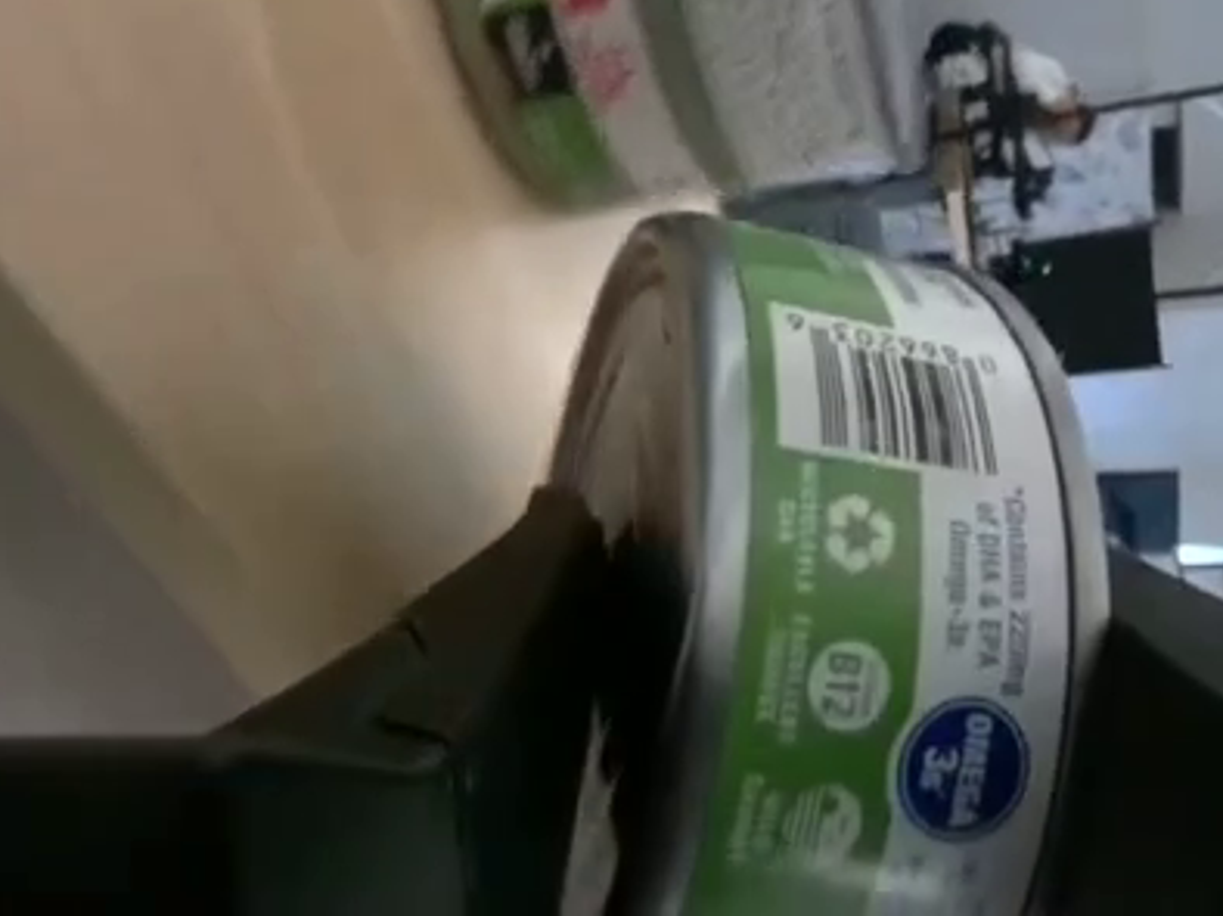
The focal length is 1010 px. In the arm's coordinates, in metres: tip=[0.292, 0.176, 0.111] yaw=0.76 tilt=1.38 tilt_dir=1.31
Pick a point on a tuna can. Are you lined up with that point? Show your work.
Tuna can: pixel (817, 454)
Spot straight below the gripper: (341, 545)
Offset right in the picture ≈ -0.035 m (measured in the arm's xy plane; from this camera angle, the point appears right of the landing spot)
Offset up in the picture ≈ 0.005 m
Picture right, in the arm's axes = (cos(yaw), sin(yaw)) = (cos(0.76), sin(0.76)) = (0.725, 0.689)
Picture up, in the arm's axes = (-sin(yaw), cos(yaw)) = (-0.689, 0.725)
Move = offset right × picture right + offset up × picture up = -0.035 × (0.725, 0.689) + 0.005 × (-0.689, 0.725) = (-0.029, -0.020) m
Goal = tip + move = (0.292, 0.176) + (-0.029, -0.020) = (0.263, 0.156) m
Distance to move = √((-0.029)² + (-0.020)²) = 0.035 m
Lined up (within 0.02 m)? 0.035 ≥ 0.02, so no
